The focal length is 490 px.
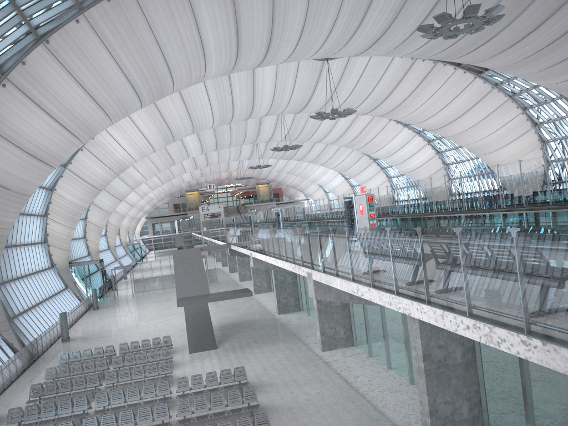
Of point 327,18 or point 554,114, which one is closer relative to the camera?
point 327,18

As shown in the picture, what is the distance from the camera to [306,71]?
43303 mm

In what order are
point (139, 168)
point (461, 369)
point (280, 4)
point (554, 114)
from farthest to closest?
point (139, 168) > point (554, 114) > point (280, 4) > point (461, 369)

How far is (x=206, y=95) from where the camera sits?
4221cm

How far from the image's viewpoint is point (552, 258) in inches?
171

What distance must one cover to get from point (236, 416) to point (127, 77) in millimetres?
17855

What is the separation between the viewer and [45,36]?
2121cm

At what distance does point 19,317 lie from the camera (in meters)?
30.6

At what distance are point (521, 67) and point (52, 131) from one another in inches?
1266

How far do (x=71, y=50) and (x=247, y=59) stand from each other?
426 inches

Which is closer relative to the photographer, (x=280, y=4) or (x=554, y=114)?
(x=280, y=4)

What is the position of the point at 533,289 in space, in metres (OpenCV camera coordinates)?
(2.35, 0.72, 4.64)

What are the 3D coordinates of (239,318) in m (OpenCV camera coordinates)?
(-2.91, 6.93, 32.42)

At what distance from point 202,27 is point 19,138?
10595 millimetres

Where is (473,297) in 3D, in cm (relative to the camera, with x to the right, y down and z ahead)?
(216, 96, 561)

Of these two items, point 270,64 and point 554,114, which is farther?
point 554,114

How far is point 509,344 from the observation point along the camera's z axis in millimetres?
5100

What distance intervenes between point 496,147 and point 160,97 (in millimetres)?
37916

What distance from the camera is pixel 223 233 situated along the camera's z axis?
33937mm

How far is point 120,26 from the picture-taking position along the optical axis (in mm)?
22825

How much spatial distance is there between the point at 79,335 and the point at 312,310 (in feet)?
51.8

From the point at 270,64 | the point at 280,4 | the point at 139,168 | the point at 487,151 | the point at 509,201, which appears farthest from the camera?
the point at 139,168

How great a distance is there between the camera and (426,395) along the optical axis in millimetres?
13042
